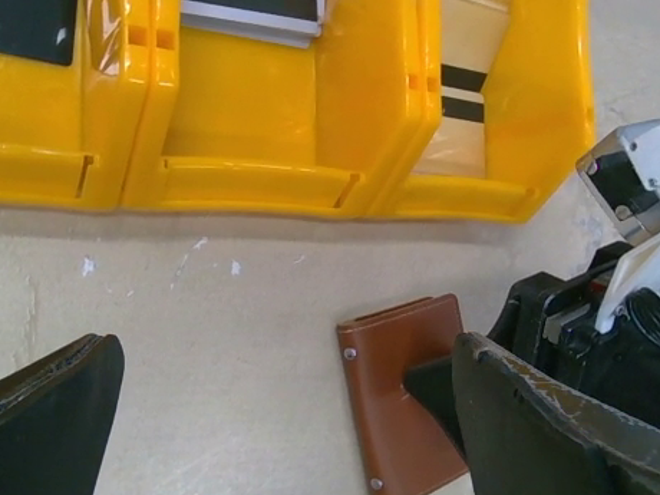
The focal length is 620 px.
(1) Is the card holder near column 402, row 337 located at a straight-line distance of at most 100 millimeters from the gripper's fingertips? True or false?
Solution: False
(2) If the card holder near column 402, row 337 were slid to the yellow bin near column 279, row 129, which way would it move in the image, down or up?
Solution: Up
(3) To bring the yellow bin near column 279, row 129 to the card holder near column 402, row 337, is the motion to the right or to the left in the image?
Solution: Right
